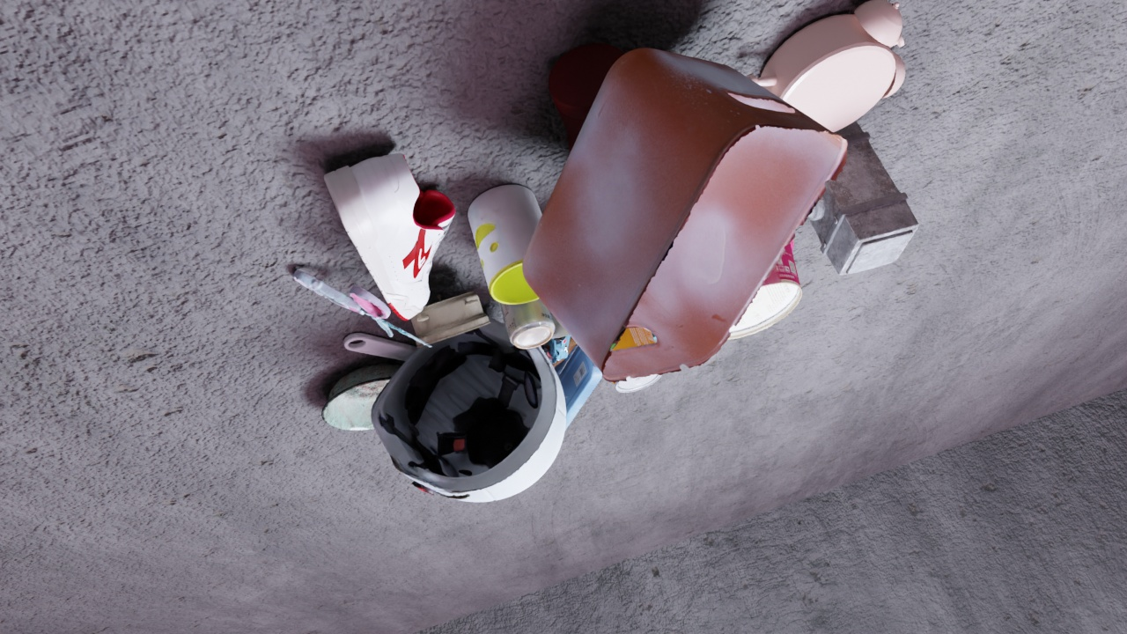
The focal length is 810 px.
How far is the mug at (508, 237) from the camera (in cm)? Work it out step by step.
Edges: (496, 186), (529, 302)
Real span across the line of sight ≈ 13.2 cm
Span in pixels = sqrt((529 - 496)^2 + (302 - 186)^2) = 121 px
Distance = focal length * real span / span in pixels = 810 * 13.2 / 121 = 88.4 cm
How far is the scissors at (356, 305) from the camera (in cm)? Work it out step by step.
Edges: (296, 266), (430, 346)
Real span across the line of sight ≈ 17.3 cm
Span in pixels = sqrt((430 - 296)^2 + (346 - 266)^2) = 156 px
Distance = focal length * real span / span in pixels = 810 * 17.3 / 156 = 89.8 cm
